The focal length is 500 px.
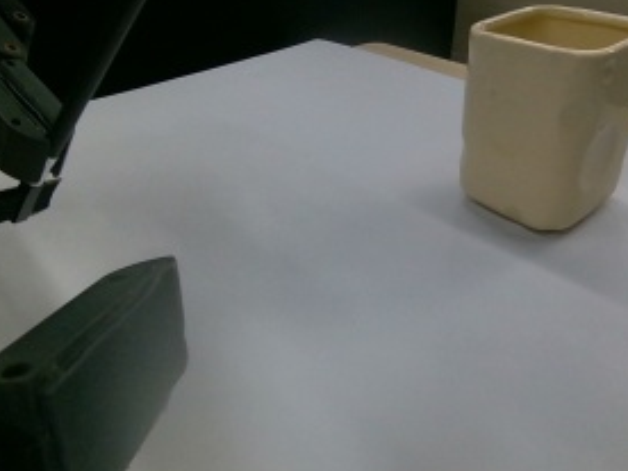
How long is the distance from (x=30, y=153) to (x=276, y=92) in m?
0.36

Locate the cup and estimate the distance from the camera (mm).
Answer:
[558, 114], 234 mm

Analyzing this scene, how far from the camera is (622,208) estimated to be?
29.3cm

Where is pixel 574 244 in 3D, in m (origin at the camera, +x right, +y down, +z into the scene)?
(0.152, 0.005, 0.271)

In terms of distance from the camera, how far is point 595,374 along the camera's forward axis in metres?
0.20

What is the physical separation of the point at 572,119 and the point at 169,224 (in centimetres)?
25.0

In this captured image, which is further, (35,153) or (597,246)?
(597,246)

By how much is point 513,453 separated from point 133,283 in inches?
6.32

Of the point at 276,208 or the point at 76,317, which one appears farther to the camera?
the point at 276,208

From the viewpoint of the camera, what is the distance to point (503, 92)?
0.25 meters

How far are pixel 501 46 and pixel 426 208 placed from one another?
0.364 feet

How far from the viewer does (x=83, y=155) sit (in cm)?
43.8

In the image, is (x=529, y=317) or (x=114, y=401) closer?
(x=114, y=401)

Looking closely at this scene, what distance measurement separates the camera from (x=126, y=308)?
75mm

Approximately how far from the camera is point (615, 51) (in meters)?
0.22

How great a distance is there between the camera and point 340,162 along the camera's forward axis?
38.1cm

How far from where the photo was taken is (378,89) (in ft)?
1.63

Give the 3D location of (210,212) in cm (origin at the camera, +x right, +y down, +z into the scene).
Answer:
(-6.8, -1.5, 34.2)
